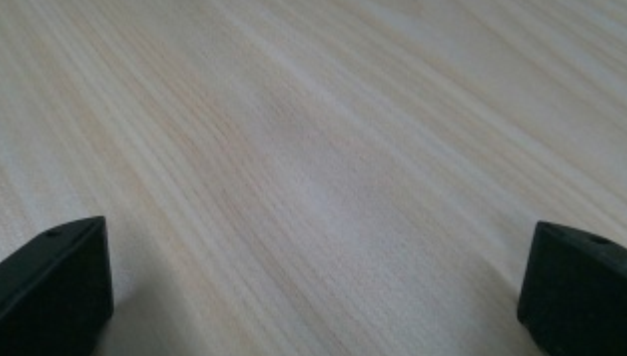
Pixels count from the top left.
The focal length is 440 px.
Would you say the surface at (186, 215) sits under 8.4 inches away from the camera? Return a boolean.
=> true
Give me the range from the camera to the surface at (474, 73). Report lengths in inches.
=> 5.4 inches
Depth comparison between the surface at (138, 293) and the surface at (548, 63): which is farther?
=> the surface at (548, 63)
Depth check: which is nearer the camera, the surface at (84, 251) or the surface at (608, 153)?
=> the surface at (84, 251)
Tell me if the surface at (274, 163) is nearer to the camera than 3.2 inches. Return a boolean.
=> false
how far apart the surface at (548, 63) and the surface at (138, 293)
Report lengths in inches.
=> 5.3 inches
